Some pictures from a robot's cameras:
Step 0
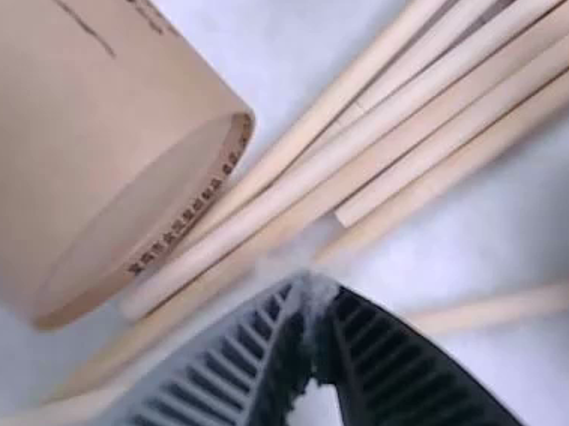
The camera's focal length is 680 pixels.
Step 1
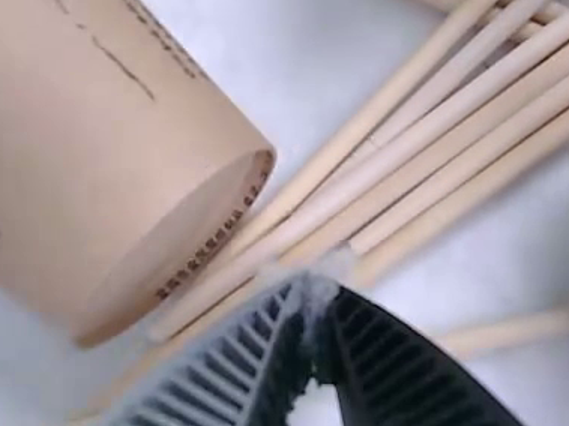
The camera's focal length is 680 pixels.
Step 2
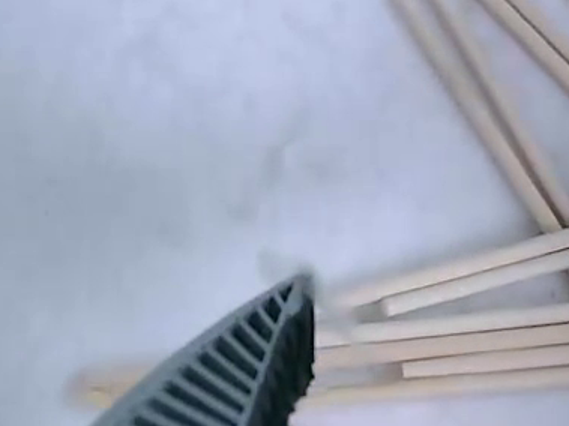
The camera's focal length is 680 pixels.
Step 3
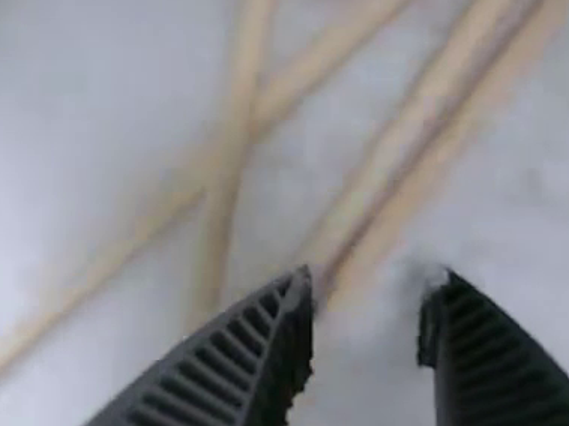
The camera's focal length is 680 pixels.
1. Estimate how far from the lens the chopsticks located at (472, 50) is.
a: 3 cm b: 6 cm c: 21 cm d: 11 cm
d
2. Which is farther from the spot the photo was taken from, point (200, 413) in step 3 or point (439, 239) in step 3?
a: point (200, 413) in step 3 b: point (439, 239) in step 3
b
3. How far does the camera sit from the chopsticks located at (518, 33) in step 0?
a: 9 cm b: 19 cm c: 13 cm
c
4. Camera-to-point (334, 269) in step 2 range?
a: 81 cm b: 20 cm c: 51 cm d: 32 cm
b
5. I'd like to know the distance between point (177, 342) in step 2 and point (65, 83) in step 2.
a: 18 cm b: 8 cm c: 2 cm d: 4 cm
b
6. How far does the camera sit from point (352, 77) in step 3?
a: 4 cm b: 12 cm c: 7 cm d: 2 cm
b
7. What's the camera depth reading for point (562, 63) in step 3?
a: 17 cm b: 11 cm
b
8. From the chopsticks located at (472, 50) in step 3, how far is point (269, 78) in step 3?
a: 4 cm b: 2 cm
a
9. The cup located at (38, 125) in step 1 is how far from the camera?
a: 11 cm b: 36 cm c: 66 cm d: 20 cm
a
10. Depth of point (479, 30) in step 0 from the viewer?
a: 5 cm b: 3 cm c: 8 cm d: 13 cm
d
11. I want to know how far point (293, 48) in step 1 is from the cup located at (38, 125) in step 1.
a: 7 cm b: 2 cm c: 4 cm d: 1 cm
a
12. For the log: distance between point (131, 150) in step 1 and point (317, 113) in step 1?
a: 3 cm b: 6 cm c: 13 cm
b
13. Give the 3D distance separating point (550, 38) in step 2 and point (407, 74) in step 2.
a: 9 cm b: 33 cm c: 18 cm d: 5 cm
d
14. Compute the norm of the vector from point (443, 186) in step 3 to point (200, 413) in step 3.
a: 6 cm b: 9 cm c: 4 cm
a
